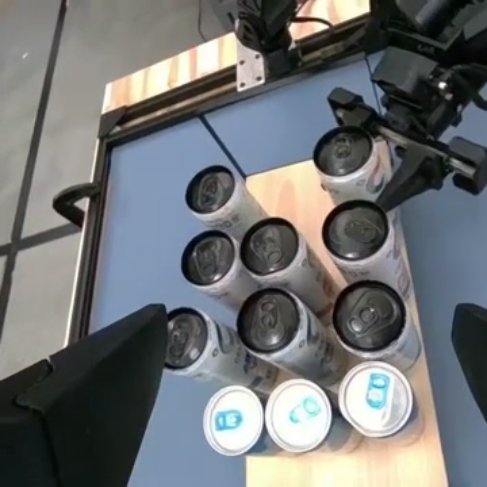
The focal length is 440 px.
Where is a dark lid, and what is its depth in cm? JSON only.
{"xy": [369, 306], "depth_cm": 31.9}
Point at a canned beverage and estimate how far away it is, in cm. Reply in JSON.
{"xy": [307, 426], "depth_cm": 31.7}
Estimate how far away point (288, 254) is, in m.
0.363
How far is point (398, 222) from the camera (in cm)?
51.2
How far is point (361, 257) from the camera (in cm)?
34.1
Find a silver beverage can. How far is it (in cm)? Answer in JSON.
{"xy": [222, 203], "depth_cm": 40.3}
